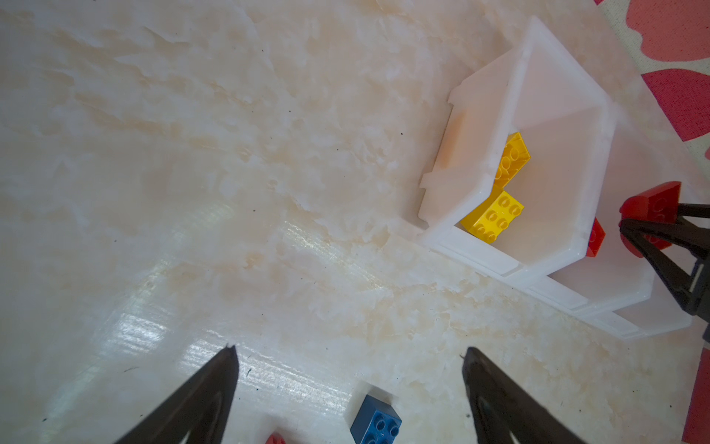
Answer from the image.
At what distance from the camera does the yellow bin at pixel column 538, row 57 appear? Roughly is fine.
0.21 m
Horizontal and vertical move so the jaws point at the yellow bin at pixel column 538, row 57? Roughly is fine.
0.16 m right, 0.11 m up
